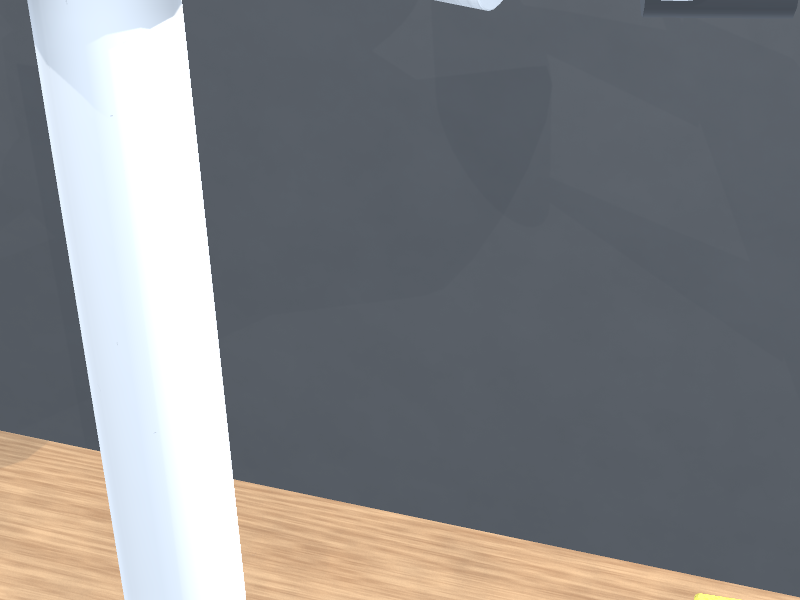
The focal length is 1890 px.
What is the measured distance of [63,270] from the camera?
1.511 meters

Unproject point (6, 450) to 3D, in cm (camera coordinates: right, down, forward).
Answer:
(-24.8, 9.5, 119.2)

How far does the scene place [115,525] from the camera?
0.791m

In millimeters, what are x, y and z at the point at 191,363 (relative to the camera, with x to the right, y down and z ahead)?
(-80, 25, 731)

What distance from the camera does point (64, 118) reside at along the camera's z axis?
66.2 cm

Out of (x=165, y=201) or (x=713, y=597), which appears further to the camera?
(x=713, y=597)

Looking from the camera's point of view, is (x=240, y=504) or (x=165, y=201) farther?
(x=240, y=504)

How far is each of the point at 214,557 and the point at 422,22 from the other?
56.0 centimetres

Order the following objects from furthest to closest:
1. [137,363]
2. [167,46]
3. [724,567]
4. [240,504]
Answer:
[724,567] > [240,504] > [137,363] > [167,46]

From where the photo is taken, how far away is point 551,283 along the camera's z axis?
136.4cm

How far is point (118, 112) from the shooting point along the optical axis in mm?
654

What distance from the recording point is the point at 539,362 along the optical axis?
1413mm

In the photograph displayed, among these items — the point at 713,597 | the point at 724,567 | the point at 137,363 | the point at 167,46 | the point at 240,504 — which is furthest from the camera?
the point at 724,567

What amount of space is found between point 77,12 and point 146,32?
0.080 ft

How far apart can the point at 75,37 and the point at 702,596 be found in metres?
0.555

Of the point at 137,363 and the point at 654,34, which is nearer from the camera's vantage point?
the point at 137,363

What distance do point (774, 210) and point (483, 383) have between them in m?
0.286

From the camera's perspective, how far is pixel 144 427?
741mm

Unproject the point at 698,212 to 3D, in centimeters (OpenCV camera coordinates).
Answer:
(20.3, -5.9, 128.6)

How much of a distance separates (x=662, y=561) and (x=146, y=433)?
0.833 metres

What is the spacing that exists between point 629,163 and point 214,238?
33.9 centimetres

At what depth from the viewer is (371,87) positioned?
1.307 metres

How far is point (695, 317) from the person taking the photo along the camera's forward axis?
4.402ft
